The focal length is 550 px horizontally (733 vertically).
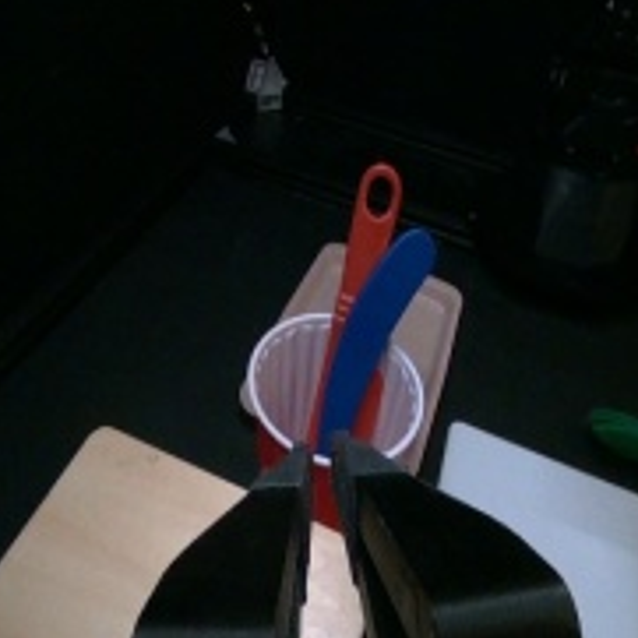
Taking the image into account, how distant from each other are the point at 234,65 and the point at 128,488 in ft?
1.968

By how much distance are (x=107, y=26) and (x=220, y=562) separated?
1.709 feet

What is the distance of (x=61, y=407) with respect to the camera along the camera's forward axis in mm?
425

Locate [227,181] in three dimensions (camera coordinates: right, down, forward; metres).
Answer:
(-0.110, -0.123, 0.674)

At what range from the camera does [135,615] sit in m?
0.207

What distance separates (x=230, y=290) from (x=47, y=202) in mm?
171

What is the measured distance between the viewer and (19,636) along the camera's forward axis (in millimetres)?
197

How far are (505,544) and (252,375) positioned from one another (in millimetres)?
222

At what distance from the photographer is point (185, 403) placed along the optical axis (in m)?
0.439

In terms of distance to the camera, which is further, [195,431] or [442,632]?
[195,431]

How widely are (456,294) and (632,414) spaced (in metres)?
0.175

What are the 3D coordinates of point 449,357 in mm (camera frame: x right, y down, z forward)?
(115, 26, 487)

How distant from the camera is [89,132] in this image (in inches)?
20.40

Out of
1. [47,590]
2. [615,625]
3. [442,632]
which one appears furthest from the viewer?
[615,625]

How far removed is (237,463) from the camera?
404 mm

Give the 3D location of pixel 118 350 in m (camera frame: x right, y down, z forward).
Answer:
(-0.173, 0.021, 0.472)

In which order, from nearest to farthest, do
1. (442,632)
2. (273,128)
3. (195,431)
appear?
(442,632) < (195,431) < (273,128)

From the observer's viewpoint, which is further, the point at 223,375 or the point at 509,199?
the point at 509,199

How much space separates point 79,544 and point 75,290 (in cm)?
32.3

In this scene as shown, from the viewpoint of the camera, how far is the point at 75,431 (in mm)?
411

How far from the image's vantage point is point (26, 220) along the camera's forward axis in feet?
1.525

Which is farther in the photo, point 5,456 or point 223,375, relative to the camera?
point 223,375

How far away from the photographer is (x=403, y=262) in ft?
1.046
